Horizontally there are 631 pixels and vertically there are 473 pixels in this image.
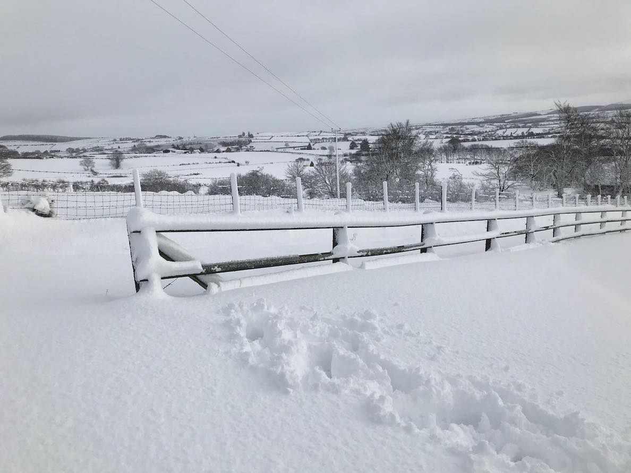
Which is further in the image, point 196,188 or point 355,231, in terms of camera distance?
point 196,188

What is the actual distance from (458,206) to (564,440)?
28231 millimetres

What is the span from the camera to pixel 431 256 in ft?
16.9

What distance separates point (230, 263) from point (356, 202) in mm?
19149

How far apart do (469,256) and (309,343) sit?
391 cm

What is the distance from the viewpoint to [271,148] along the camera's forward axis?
6538 centimetres

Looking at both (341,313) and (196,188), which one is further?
(196,188)

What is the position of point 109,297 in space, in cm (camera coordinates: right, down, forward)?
(-168, 49, 295)

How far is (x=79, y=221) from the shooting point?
9.09 m

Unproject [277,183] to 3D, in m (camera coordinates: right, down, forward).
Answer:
(-2.91, -4.07, 27.80)

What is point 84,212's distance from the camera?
11430 mm

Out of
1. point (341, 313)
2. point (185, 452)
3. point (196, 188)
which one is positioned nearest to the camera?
point (185, 452)

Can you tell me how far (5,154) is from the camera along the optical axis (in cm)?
2294

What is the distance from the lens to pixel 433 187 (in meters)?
41.8

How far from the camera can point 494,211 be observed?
6785mm

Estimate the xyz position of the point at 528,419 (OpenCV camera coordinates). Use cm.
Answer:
(105, 90, 178)

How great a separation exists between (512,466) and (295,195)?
901 inches

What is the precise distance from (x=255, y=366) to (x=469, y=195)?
109 feet

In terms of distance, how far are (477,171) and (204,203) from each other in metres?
48.4

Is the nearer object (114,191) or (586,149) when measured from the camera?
(114,191)

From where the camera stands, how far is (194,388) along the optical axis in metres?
1.82

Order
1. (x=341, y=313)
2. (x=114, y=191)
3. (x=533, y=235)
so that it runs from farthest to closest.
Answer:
(x=114, y=191)
(x=533, y=235)
(x=341, y=313)

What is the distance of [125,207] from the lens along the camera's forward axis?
12.0 m
